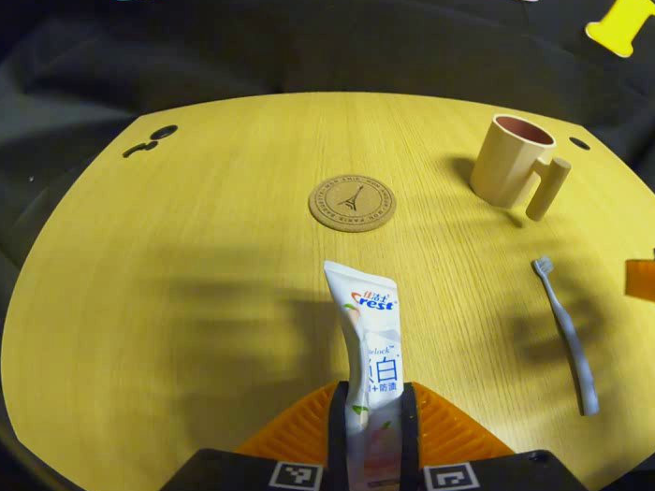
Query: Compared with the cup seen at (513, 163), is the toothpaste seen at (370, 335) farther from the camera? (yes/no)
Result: No.
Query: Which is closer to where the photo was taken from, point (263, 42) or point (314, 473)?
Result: Point (314, 473).
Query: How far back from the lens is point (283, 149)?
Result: 39 cm.
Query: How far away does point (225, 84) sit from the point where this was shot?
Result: 49 cm.
